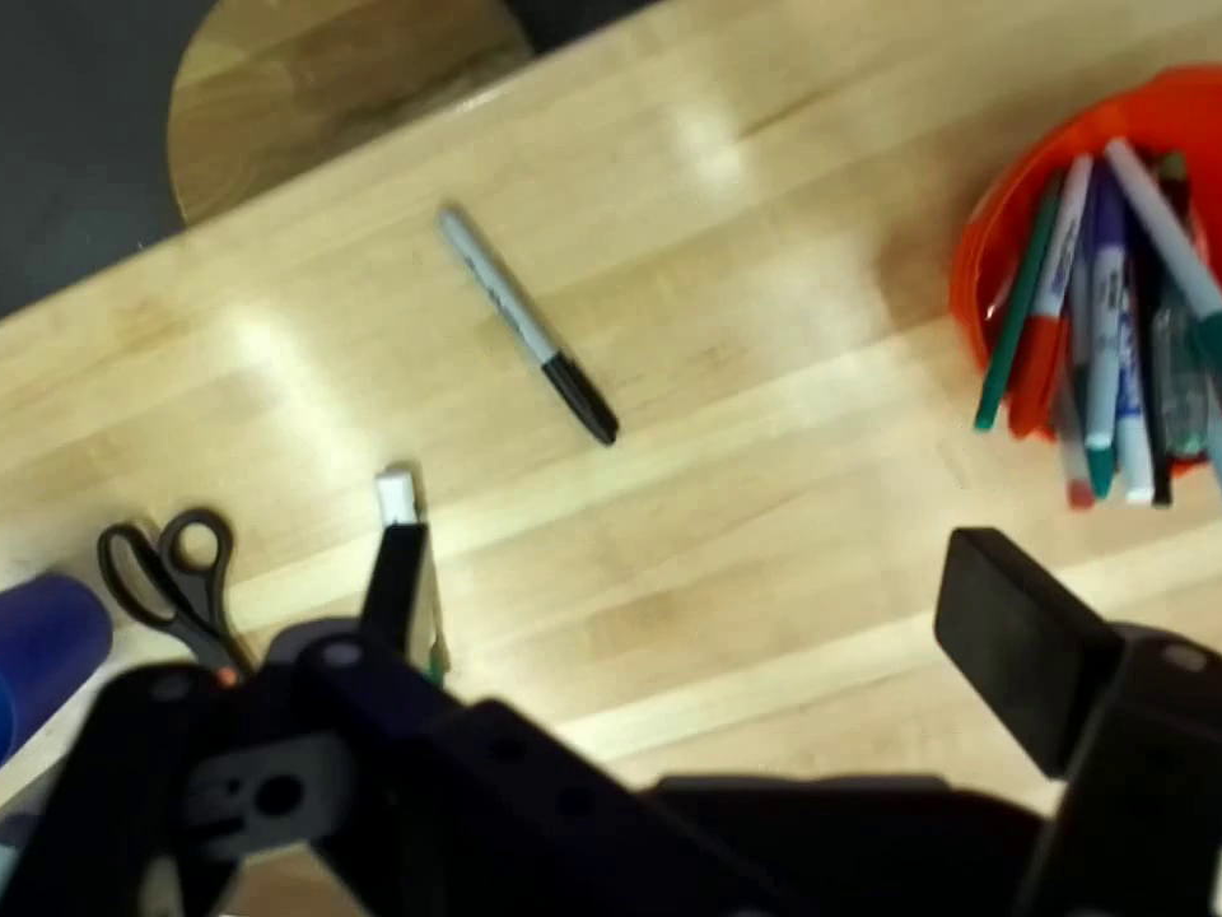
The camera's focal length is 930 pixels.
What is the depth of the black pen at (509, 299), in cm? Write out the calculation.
True span ≈ 13.4 cm
Opposite edges: (442, 210), (614, 439)
Apparent span = √((614 − 442)² + (439 − 210)²) = 286 px
Depth = focal length × true span ÷ apparent span = 930 × 13.4 ÷ 286 = 43.6 cm
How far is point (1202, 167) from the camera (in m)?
0.367
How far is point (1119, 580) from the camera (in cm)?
42.7
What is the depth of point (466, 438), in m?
0.462
